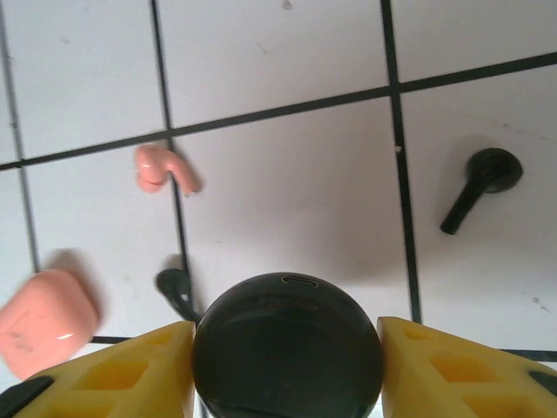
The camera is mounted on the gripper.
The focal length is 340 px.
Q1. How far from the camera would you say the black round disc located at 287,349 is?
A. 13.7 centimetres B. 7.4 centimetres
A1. B.

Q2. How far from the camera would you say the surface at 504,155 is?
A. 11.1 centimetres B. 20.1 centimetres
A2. A.

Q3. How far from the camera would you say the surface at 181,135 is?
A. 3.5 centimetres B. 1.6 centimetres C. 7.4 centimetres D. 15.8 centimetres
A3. D.

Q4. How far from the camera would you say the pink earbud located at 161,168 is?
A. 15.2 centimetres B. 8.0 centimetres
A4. A.

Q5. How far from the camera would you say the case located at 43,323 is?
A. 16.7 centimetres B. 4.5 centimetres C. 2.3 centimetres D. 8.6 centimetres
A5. A.

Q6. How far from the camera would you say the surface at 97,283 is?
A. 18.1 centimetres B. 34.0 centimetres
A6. A.

